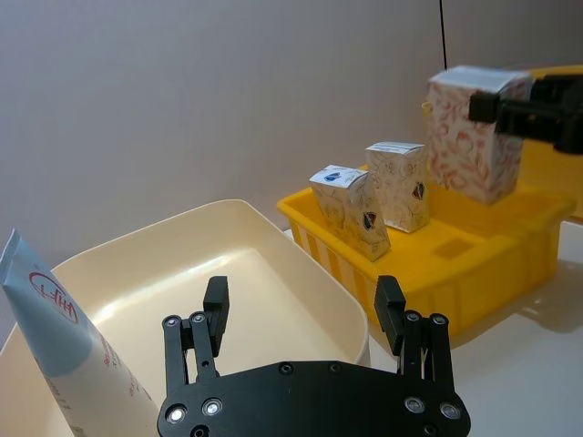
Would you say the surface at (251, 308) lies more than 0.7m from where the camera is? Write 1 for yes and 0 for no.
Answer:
0
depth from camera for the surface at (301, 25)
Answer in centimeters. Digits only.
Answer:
45.5
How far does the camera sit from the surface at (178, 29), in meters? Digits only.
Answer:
0.404
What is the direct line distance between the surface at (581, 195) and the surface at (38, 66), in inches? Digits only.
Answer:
22.3
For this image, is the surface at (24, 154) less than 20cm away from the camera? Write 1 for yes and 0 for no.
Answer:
0
